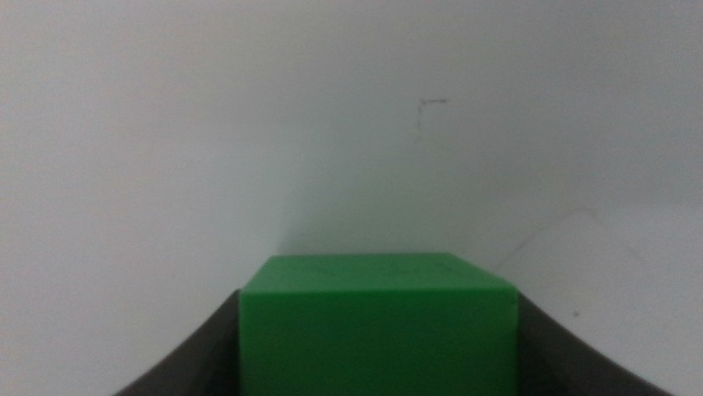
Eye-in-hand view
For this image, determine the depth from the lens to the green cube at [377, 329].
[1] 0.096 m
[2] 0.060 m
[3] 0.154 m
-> [1]
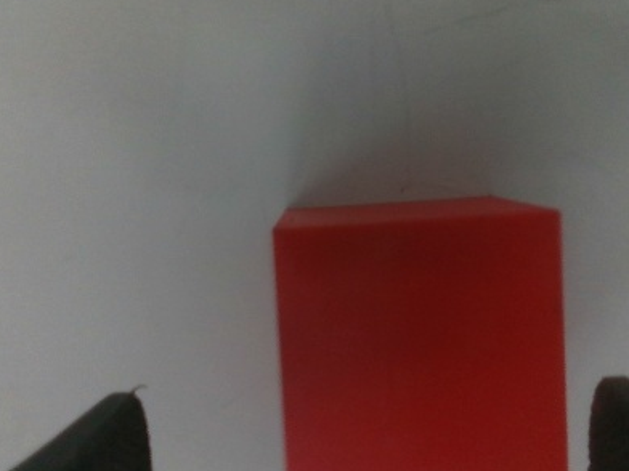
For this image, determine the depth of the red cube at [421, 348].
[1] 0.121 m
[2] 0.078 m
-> [1]
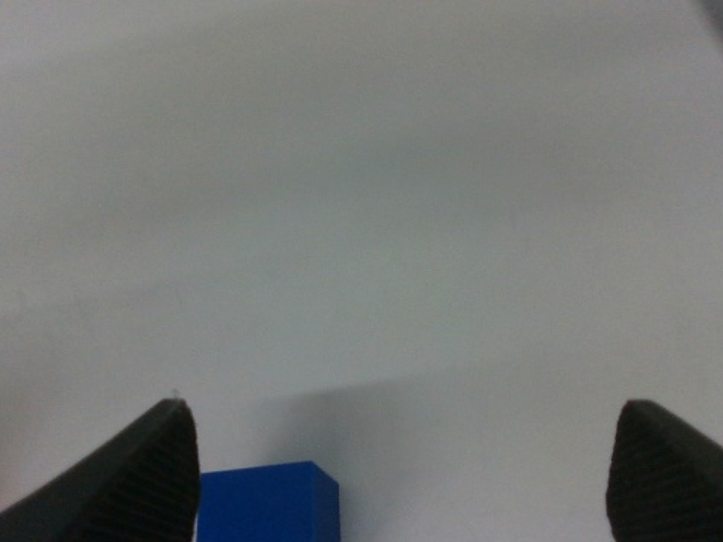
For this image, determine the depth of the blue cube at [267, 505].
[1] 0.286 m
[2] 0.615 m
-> [1]
